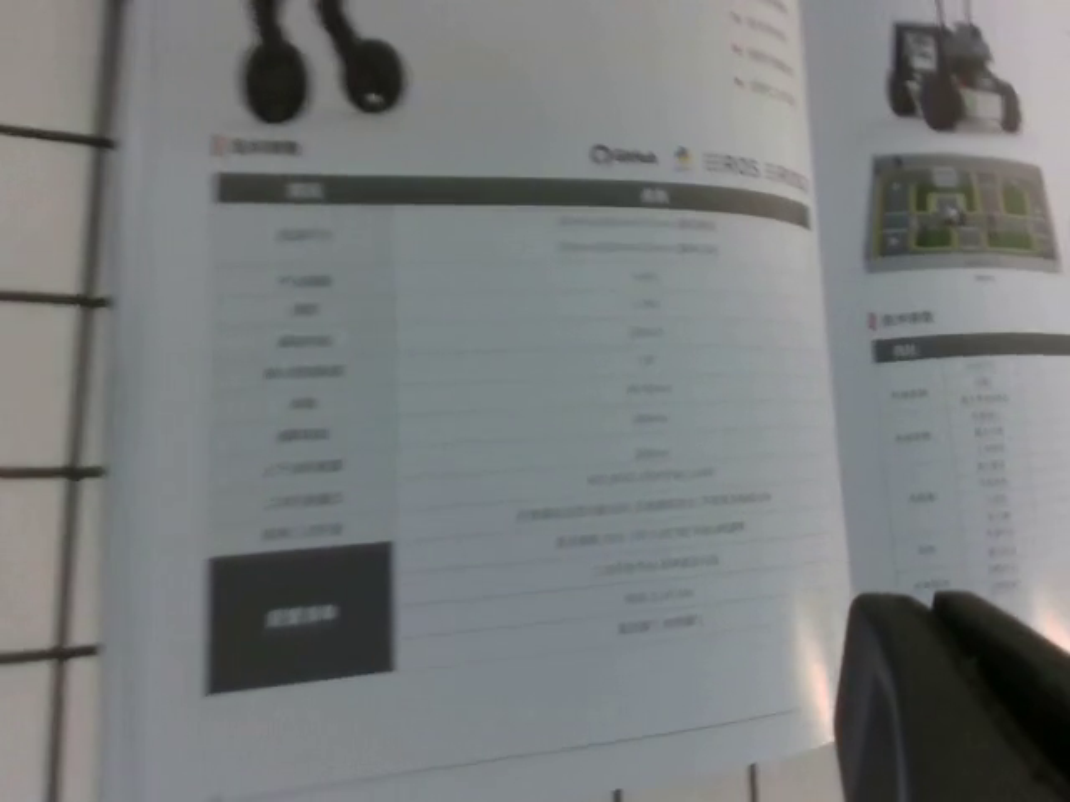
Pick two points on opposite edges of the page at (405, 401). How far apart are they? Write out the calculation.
Real size ≈ 21.0 cm
Edges: (119, 401), (830, 401)
Size in the image = 830 - 119 = 711 px
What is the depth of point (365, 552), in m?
0.259
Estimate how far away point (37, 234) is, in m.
0.257
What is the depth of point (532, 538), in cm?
27.3
